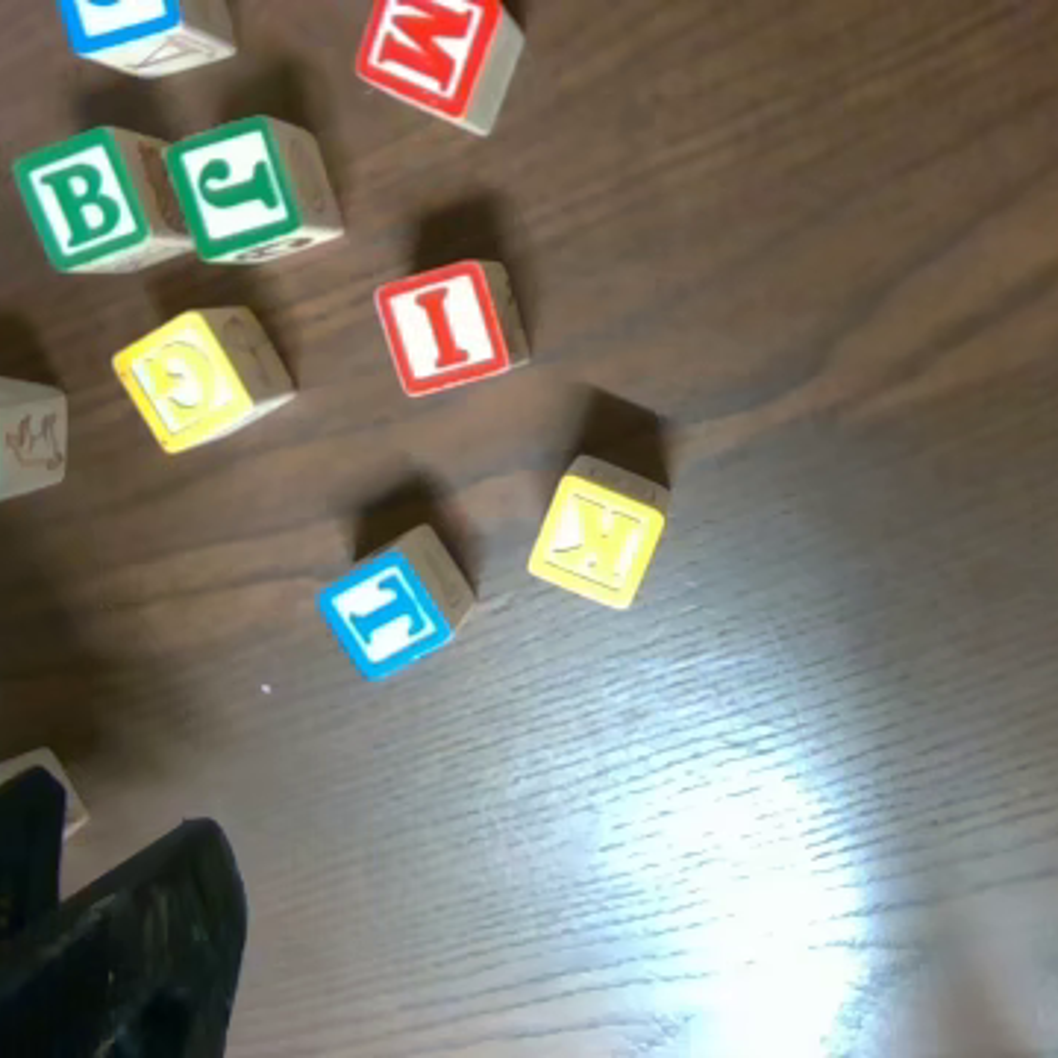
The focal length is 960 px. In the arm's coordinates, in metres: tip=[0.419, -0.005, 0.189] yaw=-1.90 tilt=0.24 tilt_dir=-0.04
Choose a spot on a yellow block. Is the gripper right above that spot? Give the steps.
Yellow block: at (606, 518)
Where the gripper would land: (696, 511)
Error right in the picture: about -0.024 m
Error up in the picture: about 0.003 m
Picture right, in the arm's axes = (cos(yaw), sin(yaw)) = (cos(-1.90), sin(-1.90)) = (-0.323, -0.946)
Picture up, in the arm's axes = (-sin(yaw), cos(yaw)) = (0.946, -0.323)
Move = error right * picture right + error up * picture up = -0.024 * (-0.323, -0.946) + 0.003 * (0.946, -0.323) = (0.011, 0.022) m
Goal = tip + move = (0.419, -0.005) + (0.011, 0.022) = (0.430, 0.017) m
Distance to move = sqrt(0.011^2 + 0.022^2) = 0.025 m
Lined up (within 0.02 m)? 0.025 >= 0.02, so no
